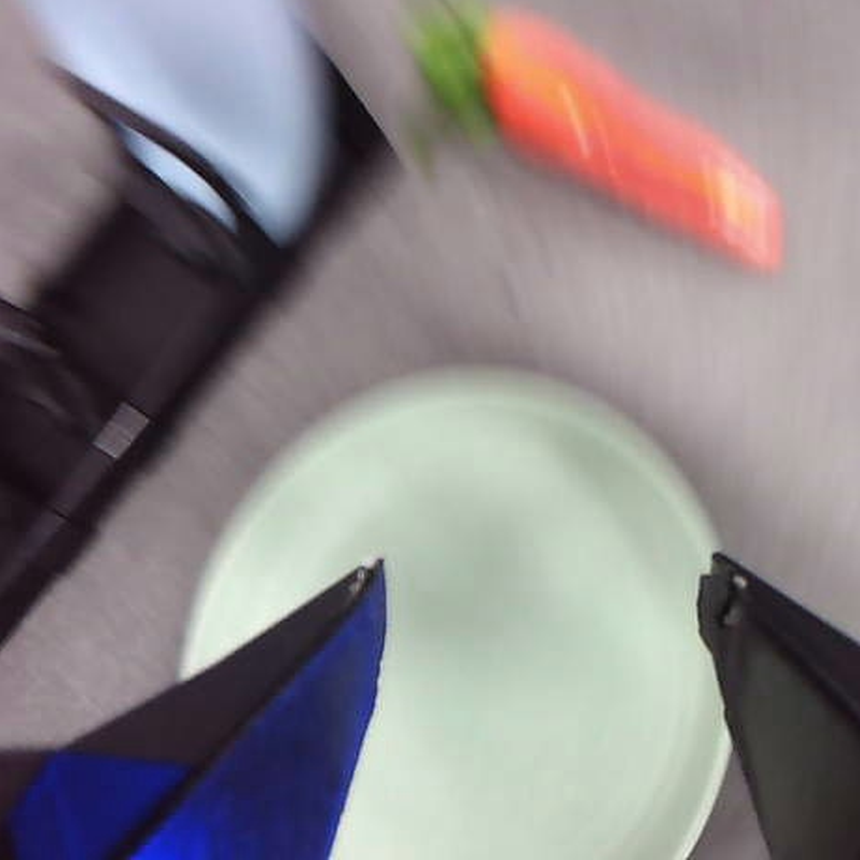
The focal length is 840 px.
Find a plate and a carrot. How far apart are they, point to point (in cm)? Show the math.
Plate: at (547, 724), depth ≈ 29.0 cm
Carrot: at (510, 77), depth ≈ 34.4 cm
Gap across the image ≈ 24.3 cm
Depth gap = 34.4 − 29.0 = 5.4 cm
Total distance = √(gap across the image² + depth gap²) = √(24.3² + 5.4²) = 24.9 cm
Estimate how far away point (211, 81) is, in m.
0.361
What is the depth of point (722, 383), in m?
0.314
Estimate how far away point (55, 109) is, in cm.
49.0
